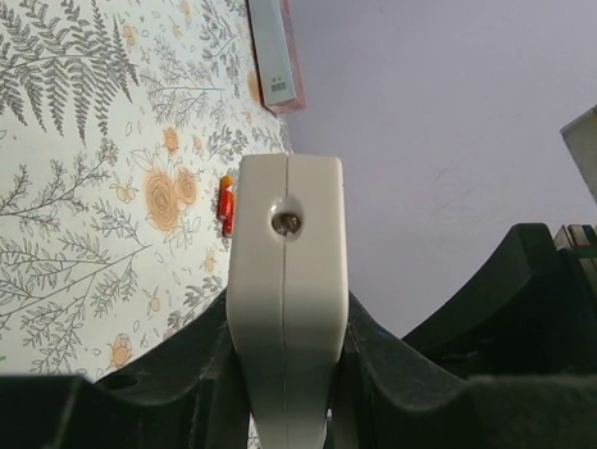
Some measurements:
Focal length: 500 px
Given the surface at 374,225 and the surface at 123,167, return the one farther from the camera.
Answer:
the surface at 374,225
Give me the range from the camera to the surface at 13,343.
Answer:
approximately 226 mm
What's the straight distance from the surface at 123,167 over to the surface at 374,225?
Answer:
approximately 479 mm
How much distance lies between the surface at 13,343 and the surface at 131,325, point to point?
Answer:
approximately 88 mm
